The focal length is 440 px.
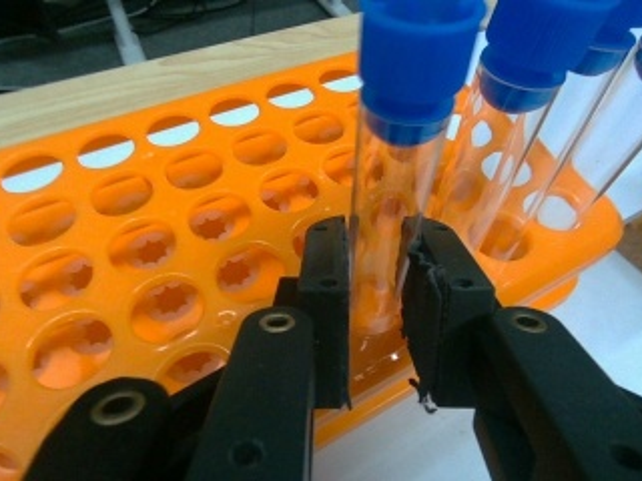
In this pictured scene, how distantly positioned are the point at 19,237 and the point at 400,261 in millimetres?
112

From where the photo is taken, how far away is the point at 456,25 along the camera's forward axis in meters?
0.046

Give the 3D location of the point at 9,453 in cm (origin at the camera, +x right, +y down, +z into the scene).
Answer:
(-6.4, 4.4, 9.0)

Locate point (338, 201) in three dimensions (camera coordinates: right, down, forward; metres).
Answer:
(0.005, -0.012, 0.133)

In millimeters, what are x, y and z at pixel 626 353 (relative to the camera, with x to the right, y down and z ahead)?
(111, 41, 153)

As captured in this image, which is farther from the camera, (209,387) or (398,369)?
(398,369)

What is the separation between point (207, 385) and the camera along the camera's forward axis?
0.070 meters

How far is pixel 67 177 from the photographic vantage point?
138 mm

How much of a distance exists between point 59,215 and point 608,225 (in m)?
0.166

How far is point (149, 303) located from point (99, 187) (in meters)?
0.046

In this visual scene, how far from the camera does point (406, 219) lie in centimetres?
7.0

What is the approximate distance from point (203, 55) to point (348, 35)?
110mm

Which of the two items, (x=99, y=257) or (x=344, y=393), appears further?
(x=99, y=257)

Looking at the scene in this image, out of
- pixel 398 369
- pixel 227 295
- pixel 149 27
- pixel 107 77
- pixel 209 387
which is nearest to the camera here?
pixel 209 387

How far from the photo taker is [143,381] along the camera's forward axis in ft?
0.207

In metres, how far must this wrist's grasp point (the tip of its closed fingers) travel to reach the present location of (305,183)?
0.041

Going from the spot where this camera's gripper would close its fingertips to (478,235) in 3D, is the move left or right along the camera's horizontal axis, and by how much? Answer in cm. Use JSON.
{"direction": "right", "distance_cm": 1.9}

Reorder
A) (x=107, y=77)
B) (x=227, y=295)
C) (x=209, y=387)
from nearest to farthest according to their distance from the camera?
(x=209, y=387) → (x=227, y=295) → (x=107, y=77)

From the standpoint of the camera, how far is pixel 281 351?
2.53 inches

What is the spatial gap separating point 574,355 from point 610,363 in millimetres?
115

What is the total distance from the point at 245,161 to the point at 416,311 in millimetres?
89

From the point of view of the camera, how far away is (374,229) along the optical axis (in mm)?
72

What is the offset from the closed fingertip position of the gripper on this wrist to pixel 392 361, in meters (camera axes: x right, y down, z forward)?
(0.002, 0.018, -0.022)

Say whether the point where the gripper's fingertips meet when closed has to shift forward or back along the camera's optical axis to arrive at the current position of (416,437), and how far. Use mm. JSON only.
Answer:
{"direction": "forward", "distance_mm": 23}

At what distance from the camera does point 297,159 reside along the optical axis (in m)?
0.144

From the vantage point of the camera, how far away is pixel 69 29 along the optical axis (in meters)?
1.562

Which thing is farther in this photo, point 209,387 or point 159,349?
point 159,349
